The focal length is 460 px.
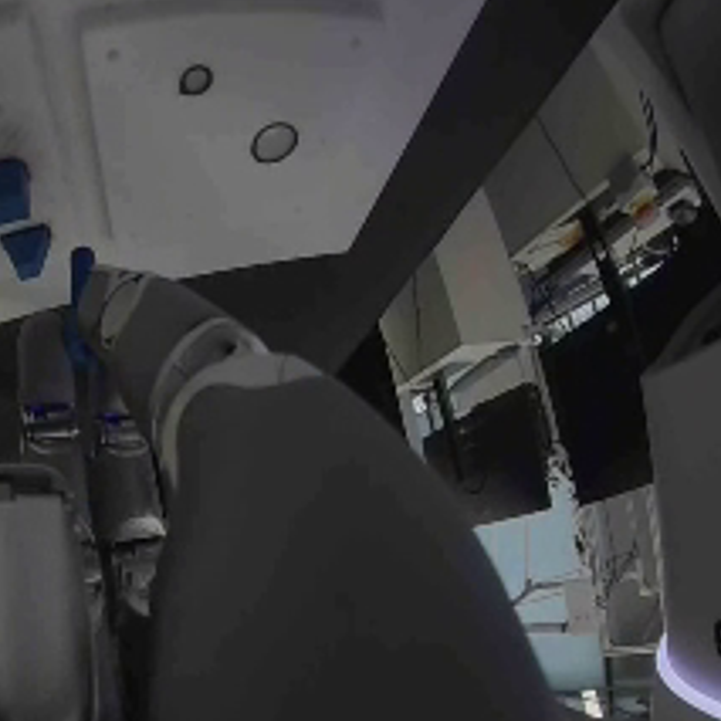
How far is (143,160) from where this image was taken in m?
0.177

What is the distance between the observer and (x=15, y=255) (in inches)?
6.35

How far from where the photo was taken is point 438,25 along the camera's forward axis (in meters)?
0.187

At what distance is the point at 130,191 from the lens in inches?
7.42

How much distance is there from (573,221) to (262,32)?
40.38 inches

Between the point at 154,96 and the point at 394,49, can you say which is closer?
the point at 154,96

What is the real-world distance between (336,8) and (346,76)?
3.2 cm

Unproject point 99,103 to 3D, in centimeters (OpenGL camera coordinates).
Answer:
(-8.9, 8.2, -14.3)

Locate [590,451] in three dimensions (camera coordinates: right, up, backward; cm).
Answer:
(57.8, -15.3, -109.4)

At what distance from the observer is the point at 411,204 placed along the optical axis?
308 mm

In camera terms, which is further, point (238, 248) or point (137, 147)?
point (238, 248)

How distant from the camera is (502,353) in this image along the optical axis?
1667 mm

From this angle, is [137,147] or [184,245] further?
[184,245]

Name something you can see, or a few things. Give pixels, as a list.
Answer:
- small blue peg (79, 286)

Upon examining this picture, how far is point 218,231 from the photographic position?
24.4 cm

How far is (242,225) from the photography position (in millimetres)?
249

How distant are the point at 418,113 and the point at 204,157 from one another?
0.109 m

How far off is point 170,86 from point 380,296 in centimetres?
28.7
